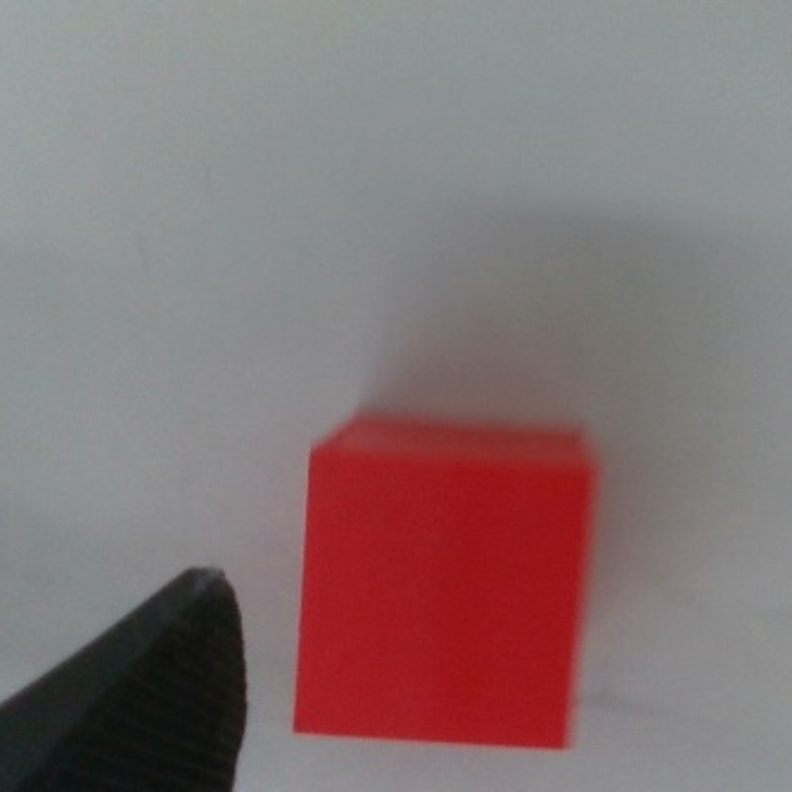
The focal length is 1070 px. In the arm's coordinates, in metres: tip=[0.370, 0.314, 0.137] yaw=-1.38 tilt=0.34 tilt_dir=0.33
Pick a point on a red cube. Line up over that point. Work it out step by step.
Red cube: pixel (449, 518)
Where the gripper would land: (569, 560)
Offset right in the image ≈ -0.019 m
Offset up in the image ≈ 0.007 m
Image right, in the arm's axes = (cos(yaw), sin(yaw)) = (cos(-1.38), sin(-1.38)) = (0.190, -0.982)
Image up, in the arm's axes = (-sin(yaw), cos(yaw)) = (0.982, 0.190)
Move = offset right × image right + offset up × image up = -0.019 × (0.190, -0.982) + 0.007 × (0.982, 0.190) = (0.003, 0.020) m
New position = tip + move = (0.370, 0.314) + (0.003, 0.020) = (0.373, 0.334) m
Length of the move = √(0.003² + 0.020²) = 0.02022 m
Lined up before moving (within 0.02 m)? 0.02022 ≥ 0.02, so no
